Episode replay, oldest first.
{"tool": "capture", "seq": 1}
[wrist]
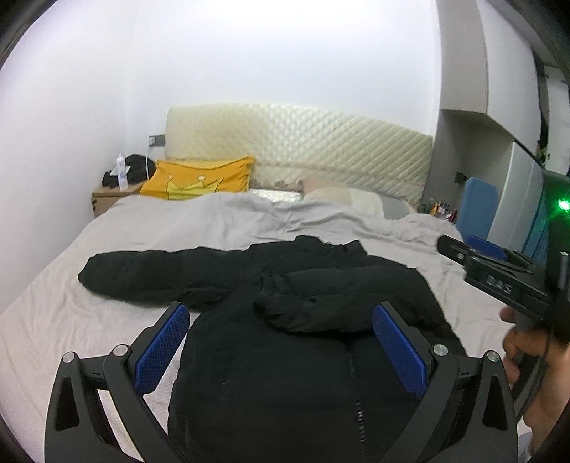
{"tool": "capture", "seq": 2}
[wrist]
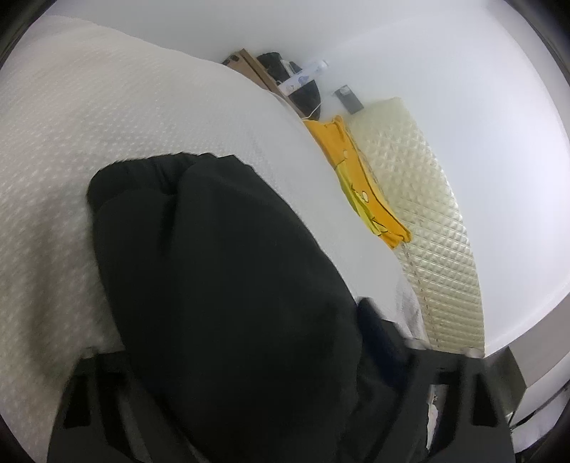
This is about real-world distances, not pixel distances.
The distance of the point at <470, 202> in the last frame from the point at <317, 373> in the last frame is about 1249 millimetres.
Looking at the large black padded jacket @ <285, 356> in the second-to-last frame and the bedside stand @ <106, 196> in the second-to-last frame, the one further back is the bedside stand.
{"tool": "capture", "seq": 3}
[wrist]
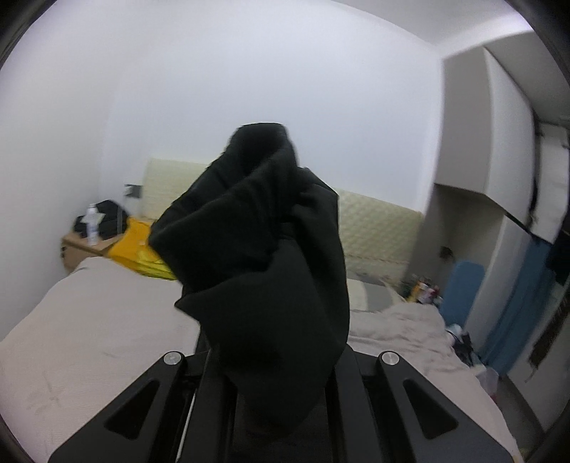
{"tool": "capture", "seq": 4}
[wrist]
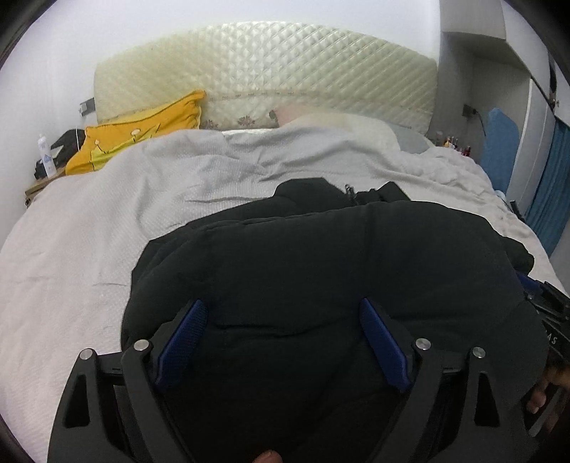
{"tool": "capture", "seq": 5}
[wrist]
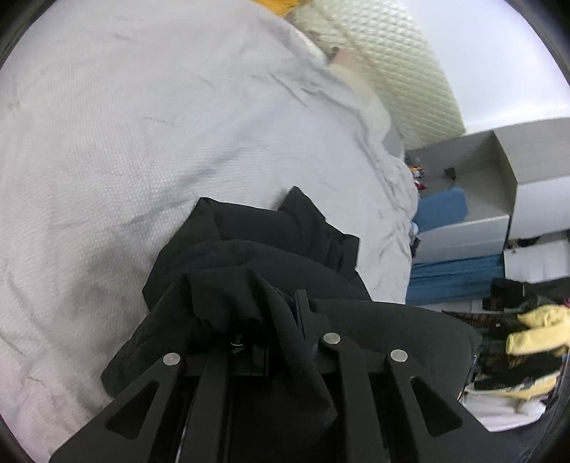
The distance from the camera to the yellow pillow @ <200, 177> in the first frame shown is 1122 millimetres.
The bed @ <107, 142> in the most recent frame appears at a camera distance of 222 millimetres.
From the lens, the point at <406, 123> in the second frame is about 810 millimetres away.
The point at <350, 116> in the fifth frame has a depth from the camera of 673 millimetres.
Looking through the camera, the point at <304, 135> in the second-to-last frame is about 475 millimetres away.
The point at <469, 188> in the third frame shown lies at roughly 845 millimetres from the camera.
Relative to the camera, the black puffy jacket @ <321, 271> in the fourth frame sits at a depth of 131 millimetres.
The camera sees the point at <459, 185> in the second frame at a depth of 832 millimetres.
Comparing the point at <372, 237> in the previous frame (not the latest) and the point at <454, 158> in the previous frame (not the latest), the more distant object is the point at <454, 158> in the previous frame (not the latest).
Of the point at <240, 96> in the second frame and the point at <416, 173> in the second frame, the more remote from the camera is the point at <416, 173> in the second frame.
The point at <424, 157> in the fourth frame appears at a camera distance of 562 millimetres.
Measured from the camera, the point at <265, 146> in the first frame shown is 1208 millimetres away.
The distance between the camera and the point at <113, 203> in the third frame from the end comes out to 1200 millimetres.
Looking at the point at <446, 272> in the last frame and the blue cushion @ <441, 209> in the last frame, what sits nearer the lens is the blue cushion @ <441, 209> in the last frame.
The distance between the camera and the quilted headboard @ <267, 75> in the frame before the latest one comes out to 714 millimetres.
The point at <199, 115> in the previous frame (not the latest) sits 721 millimetres from the camera.
